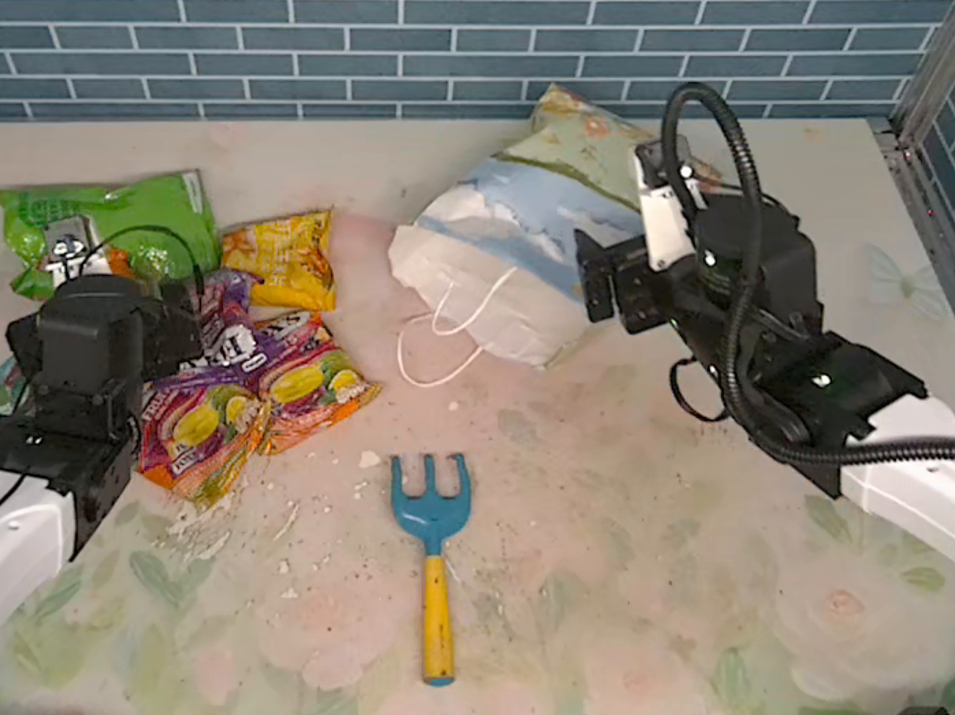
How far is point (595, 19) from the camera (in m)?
1.16
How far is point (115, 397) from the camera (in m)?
0.68
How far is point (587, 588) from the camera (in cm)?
87.9
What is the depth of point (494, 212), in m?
1.00
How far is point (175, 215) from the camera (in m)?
1.10
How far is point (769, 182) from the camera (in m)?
1.21
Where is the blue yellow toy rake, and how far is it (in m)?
(434, 517), 0.898 m
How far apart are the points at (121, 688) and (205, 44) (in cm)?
70.4
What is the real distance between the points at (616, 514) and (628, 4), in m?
0.56
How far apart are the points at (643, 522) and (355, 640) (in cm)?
27.9
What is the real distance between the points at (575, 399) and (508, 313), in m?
0.12
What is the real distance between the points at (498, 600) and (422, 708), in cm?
11.1
